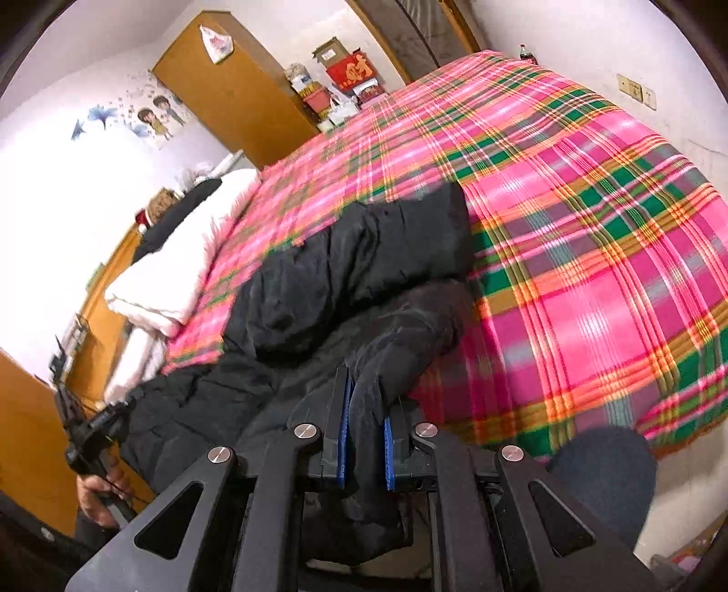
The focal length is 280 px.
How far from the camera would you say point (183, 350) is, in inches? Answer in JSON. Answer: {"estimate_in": 31.4}
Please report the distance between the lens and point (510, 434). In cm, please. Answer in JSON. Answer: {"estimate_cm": 23.8}
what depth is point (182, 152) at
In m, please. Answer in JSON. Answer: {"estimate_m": 1.765}
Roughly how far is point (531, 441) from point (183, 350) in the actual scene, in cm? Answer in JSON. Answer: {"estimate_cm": 96.7}
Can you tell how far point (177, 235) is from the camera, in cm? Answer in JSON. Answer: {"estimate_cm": 96.4}
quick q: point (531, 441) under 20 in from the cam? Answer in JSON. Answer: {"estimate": true}
